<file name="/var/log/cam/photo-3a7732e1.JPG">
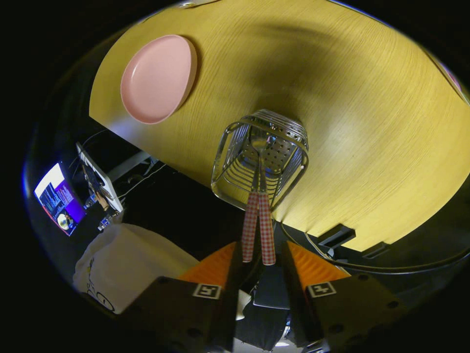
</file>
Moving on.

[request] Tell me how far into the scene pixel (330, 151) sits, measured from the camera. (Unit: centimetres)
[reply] 18.8 centimeters
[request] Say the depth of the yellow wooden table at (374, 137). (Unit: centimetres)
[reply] 14.5 centimeters
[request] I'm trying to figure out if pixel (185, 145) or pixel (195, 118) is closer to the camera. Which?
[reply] pixel (195, 118)
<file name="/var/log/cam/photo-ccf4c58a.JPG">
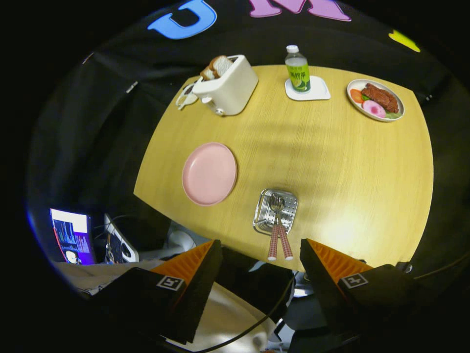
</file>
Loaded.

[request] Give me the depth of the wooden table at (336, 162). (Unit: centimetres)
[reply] 33.7 centimeters
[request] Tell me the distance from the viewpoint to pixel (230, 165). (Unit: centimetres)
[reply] 46.2 centimeters
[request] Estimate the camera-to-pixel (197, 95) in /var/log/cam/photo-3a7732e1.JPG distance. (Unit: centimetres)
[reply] 21.3 centimeters
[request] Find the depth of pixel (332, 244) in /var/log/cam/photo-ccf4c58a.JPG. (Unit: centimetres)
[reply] 29.8 centimeters
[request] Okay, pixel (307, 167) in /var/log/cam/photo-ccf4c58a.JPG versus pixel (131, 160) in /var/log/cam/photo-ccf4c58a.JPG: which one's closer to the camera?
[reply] pixel (307, 167) in /var/log/cam/photo-ccf4c58a.JPG
